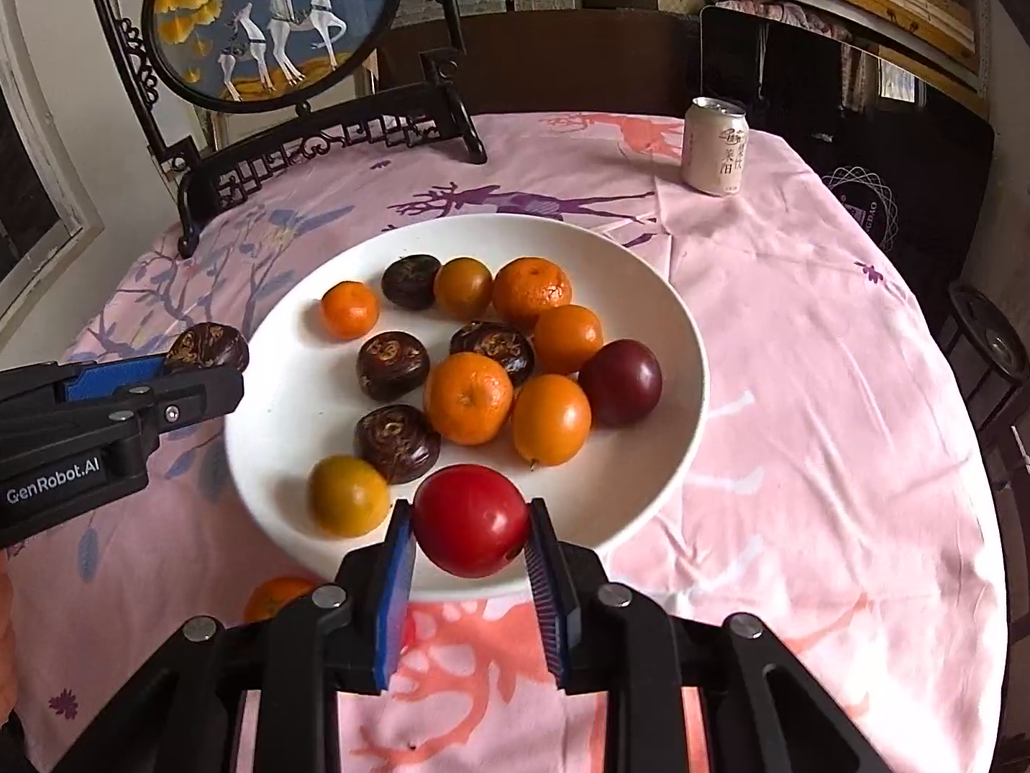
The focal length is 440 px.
the red tomato at x=469, y=514 grip opening: 29 mm
the dark brown fruit at x=393, y=364 measured width: 39 mm
sensor-to-red tomato at x=469, y=514 distance: 105 mm
closest between the white can and the dark brown fruit at x=393, y=364: The dark brown fruit
